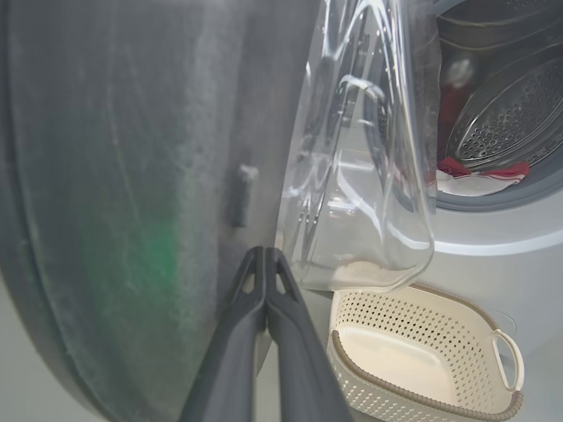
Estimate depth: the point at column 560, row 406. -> 0.540 meters
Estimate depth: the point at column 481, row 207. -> 0.410 meters
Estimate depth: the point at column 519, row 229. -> 0.396 meters
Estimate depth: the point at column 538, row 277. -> 0.414 meters
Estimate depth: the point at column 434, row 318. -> 0.501 meters
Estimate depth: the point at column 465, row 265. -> 0.447 meters
